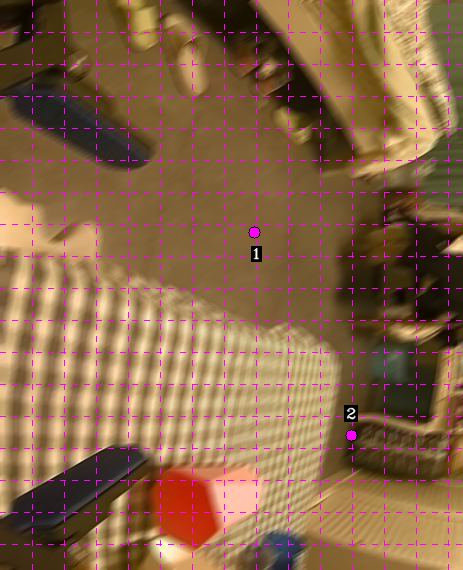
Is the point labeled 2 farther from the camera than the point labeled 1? Yep
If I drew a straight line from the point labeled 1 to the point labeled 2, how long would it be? approx 1.8 metres
